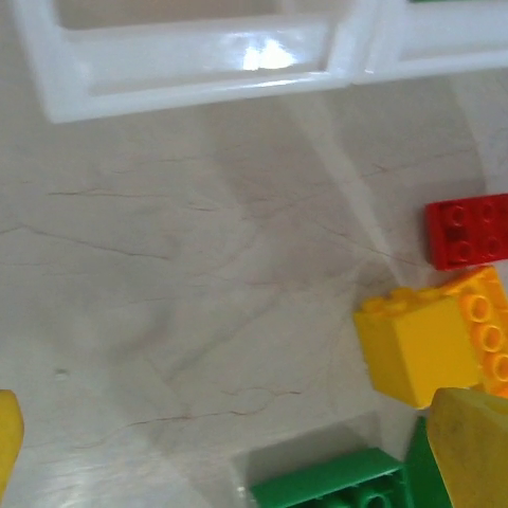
**Question:** Is the green lego located at (332, 482) lost if only the left half of the frame is kept?
**Answer:** yes

**Question:** The arm must reach the green lego located at (332, 482), starting from the yellow lego located at (417, 350); which direction across the image is that, left or right?
**Answer:** left

**Question:** Trimming the picture strip by strip from its top, does the green lego located at (332, 482) survive longer than the yellow lego located at (417, 350)?
**Answer:** yes

